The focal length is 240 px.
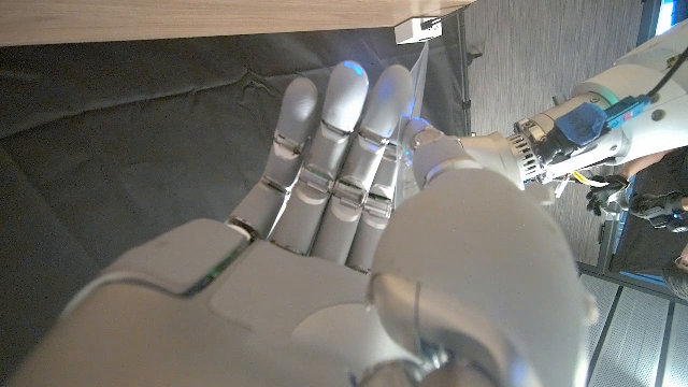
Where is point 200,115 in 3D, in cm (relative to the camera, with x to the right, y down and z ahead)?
(-30.3, -16.4, 49.0)

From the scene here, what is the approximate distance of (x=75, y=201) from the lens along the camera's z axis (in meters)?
0.407

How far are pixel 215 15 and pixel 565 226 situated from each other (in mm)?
2342

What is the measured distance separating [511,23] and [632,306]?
1817 mm

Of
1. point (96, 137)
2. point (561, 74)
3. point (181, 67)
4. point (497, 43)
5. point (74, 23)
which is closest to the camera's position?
point (74, 23)

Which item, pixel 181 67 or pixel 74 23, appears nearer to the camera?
pixel 74 23

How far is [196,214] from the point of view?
509 mm

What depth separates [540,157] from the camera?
0.693 feet

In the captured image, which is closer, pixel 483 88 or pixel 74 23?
pixel 74 23

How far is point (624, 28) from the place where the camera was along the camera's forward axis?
1.321 metres

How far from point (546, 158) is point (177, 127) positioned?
0.580 metres

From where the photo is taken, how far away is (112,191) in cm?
42.9

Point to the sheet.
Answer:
(416, 95)

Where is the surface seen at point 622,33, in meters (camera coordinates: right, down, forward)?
(1.524, -0.862, 1.327)

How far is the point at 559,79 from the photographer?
1.554m

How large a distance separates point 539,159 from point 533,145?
0.013m

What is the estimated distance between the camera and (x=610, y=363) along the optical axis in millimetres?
1307

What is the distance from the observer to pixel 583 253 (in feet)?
5.760
